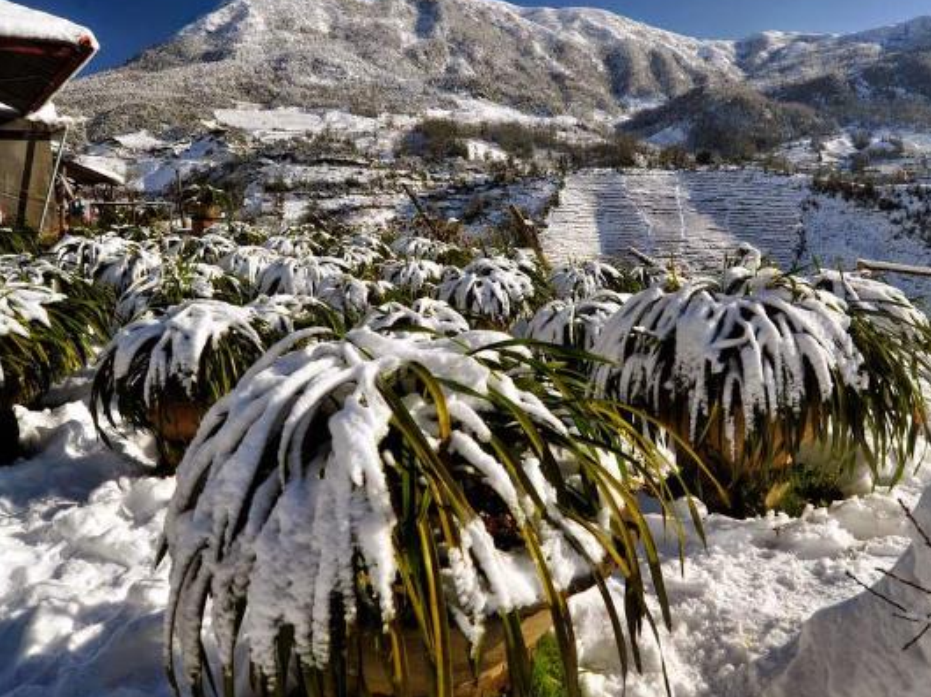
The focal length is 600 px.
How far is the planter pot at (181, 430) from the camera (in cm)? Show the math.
Opposite edges: (195, 400), (158, 471)
Actual size ≈ 31.4 cm
Apparent size = √((195 − 158)² + (471 − 400)²) = 80 px
Distance = focal length × actual size ÷ apparent size = 600 × 31.4 ÷ 80 = 235.5 cm
